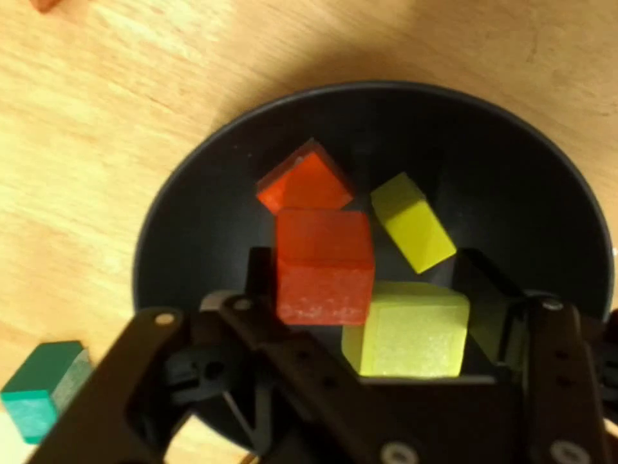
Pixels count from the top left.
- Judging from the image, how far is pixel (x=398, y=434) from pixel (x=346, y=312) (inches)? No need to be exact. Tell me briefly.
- About 3in apart.
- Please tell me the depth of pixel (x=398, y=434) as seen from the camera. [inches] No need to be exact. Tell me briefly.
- Approximately 3in.
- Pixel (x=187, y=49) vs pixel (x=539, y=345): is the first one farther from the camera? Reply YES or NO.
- YES
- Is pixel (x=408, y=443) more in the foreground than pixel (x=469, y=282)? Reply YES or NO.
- YES
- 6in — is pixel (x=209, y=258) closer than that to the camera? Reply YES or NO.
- NO
